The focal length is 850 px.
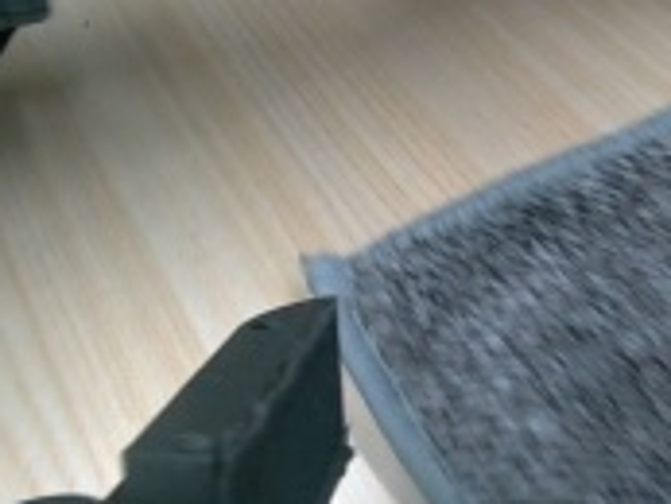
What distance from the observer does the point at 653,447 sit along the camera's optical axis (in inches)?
4.64

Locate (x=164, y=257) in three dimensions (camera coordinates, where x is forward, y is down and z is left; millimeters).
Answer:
(163, 1, 30)

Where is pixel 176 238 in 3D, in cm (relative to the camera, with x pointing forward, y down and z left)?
(16.5, -0.2, 2.8)

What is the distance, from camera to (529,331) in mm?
134

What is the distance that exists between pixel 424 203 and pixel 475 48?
3.9cm

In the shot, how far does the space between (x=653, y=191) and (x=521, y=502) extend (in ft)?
0.196

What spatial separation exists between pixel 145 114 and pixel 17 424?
6.6cm

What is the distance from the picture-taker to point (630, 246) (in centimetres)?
13.7

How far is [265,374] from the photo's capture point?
8.1cm

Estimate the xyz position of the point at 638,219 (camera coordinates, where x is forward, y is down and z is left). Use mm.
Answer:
(139, -6, -52)

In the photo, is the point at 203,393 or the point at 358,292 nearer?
the point at 203,393

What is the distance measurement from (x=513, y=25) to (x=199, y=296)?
83 mm

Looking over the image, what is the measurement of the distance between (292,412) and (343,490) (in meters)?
0.053

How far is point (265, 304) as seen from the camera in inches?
5.97

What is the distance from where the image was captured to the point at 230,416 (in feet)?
0.238

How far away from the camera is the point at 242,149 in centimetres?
17.3

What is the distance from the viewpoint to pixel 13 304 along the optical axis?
0.166 m

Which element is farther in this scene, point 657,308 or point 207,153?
point 207,153

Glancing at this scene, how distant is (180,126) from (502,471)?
0.097m

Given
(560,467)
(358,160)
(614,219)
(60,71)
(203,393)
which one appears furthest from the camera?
(60,71)

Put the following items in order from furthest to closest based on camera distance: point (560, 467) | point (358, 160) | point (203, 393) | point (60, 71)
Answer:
point (60, 71)
point (358, 160)
point (560, 467)
point (203, 393)

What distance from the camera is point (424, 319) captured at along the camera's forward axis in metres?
0.140

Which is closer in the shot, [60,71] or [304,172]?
[304,172]
